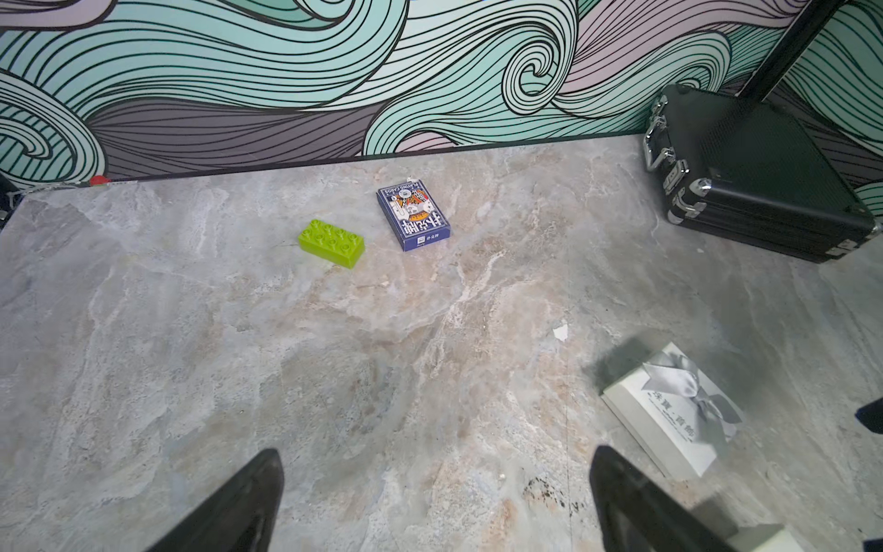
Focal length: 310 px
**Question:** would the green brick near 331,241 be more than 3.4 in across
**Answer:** nope

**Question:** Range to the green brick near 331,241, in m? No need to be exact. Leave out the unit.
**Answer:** 0.33

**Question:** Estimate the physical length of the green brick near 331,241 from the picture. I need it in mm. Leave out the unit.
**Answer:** 68

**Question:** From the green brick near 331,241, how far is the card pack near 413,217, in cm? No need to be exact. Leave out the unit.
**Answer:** 10

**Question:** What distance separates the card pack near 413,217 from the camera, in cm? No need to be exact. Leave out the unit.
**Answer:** 37

